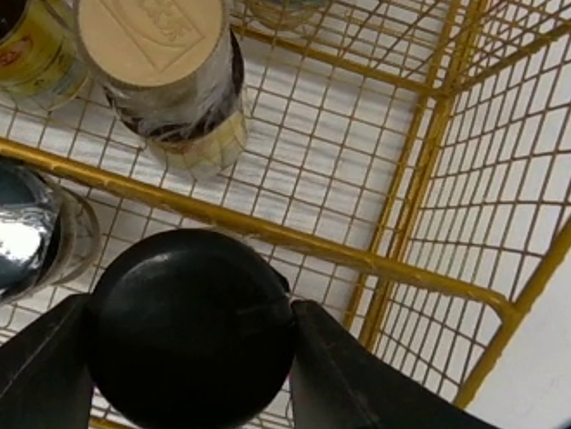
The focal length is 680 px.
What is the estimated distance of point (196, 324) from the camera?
0.130 metres

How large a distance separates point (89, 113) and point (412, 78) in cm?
14.7

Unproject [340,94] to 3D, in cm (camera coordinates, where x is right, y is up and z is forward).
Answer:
(2.4, 5.4, 31.3)

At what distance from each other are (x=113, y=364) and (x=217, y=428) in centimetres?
2.4

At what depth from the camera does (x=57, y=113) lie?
11.71 inches

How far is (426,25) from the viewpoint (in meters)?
0.317

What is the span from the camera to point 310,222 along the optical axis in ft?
1.022

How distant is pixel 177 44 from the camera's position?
124 millimetres

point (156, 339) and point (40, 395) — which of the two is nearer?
point (40, 395)

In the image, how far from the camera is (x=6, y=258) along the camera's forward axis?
16.2cm

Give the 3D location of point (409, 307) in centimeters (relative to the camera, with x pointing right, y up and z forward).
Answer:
(5.6, -4.2, 31.4)

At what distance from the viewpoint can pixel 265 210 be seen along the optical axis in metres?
0.307

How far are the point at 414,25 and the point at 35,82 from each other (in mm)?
171

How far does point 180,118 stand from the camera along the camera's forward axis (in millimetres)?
151

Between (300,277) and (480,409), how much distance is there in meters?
0.105

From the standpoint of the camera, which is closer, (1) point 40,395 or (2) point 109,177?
(1) point 40,395

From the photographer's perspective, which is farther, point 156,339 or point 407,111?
point 407,111
